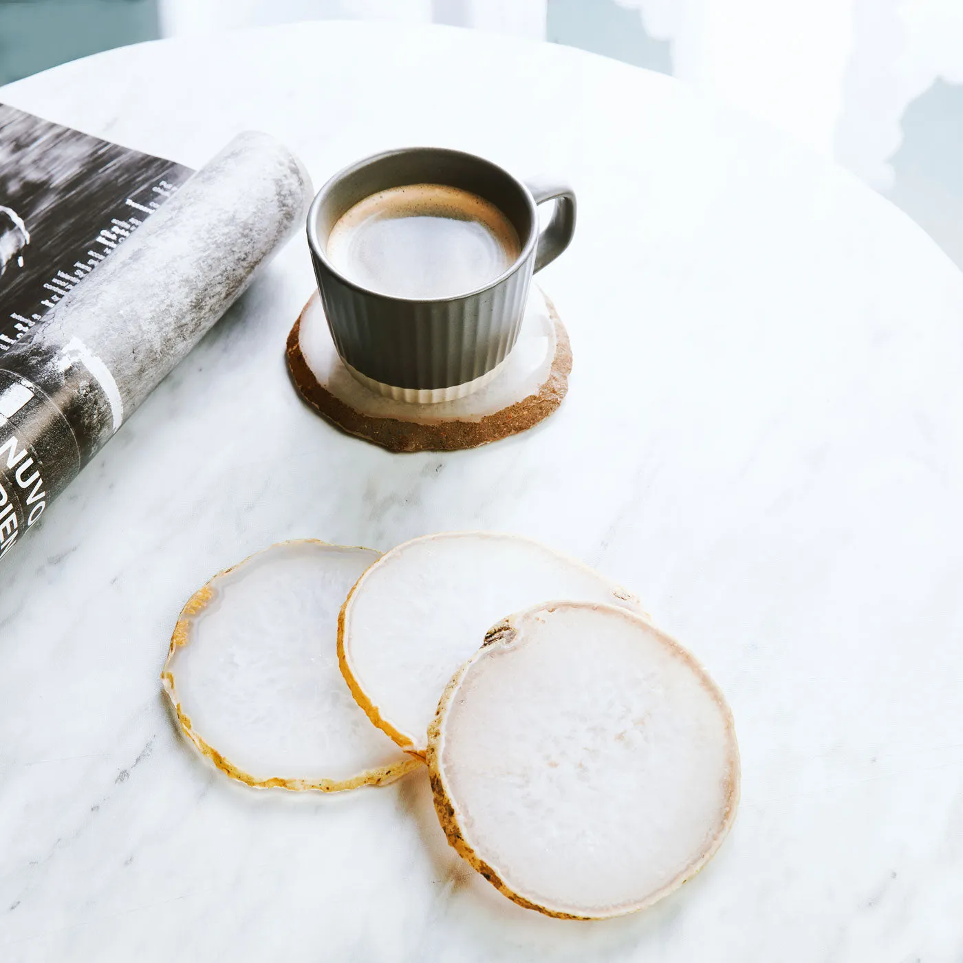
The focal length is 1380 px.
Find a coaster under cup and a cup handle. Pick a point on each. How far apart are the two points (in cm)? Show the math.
Coaster under cup: at (445, 418), depth ≈ 51.6 cm
Cup handle: at (558, 221), depth ≈ 50.9 cm
Gap across the image ≈ 8.3 cm
Depth gap = 51.6 − 50.9 = 0.7 cm
Straight-line distance = √(gap across the image² + depth gap²) = √(8.3² + 0.7²) = 8.3 cm
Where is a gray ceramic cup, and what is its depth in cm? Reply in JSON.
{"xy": [444, 322], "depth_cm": 47.0}
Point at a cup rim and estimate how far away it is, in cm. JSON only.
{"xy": [397, 298], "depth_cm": 46.1}
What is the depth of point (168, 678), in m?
0.454
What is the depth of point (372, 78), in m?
0.631
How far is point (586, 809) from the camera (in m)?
0.415
